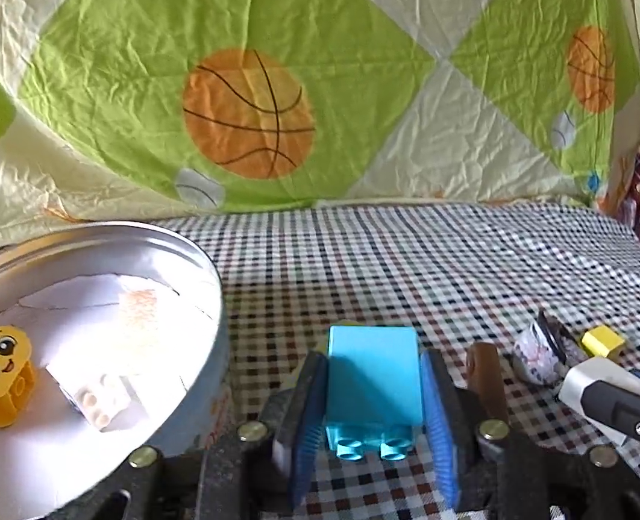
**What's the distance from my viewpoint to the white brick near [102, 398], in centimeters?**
16.6 centimeters from the camera.

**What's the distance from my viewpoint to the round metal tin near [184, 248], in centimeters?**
24.8 centimeters from the camera.

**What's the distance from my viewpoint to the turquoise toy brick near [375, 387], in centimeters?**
11.5 centimeters from the camera.

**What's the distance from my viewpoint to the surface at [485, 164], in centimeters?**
49.2 centimeters from the camera.

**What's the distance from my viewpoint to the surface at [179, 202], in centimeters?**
45.2 centimeters from the camera.

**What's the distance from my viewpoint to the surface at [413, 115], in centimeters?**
44.0 centimeters from the camera.

